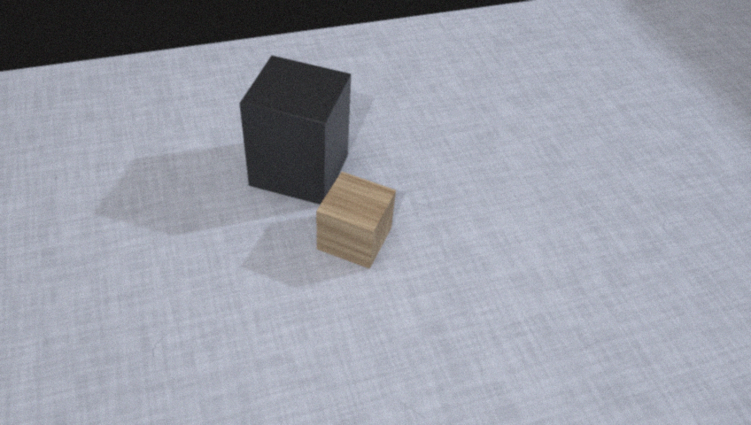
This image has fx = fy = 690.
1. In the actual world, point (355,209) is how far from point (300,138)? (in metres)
0.042 meters.
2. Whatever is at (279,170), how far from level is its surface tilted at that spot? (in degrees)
90 degrees.
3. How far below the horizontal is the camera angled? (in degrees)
49 degrees.
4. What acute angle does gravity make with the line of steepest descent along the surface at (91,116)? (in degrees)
90 degrees.
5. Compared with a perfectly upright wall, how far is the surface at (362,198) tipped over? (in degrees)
90 degrees.
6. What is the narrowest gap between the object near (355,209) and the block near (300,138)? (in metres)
0.008 meters.
